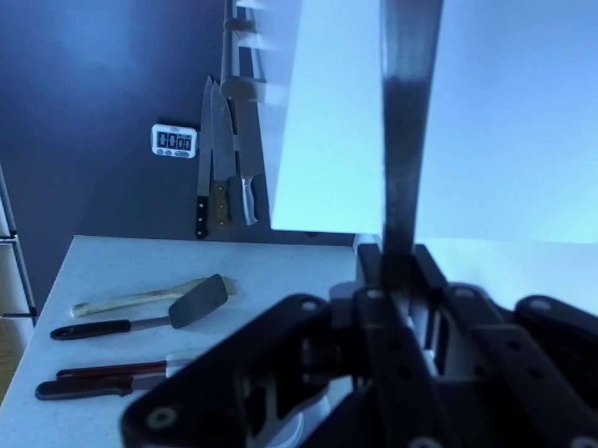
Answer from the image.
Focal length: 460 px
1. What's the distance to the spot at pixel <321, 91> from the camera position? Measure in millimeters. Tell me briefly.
The spot at pixel <321, 91> lies at roughly 233 mm from the camera.
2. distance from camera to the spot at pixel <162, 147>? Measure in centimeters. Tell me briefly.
Seen from the camera, the spot at pixel <162, 147> lies at a depth of 91.7 cm.
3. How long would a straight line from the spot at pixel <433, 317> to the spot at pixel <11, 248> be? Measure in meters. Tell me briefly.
distance from the spot at pixel <433, 317> to the spot at pixel <11, 248> is roughly 1.196 m
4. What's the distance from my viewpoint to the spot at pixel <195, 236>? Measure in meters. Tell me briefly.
From the viewpoint of this photo, the spot at pixel <195, 236> is 1.066 m away.
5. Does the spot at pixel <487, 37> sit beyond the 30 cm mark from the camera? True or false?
False
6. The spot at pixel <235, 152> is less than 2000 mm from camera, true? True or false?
True
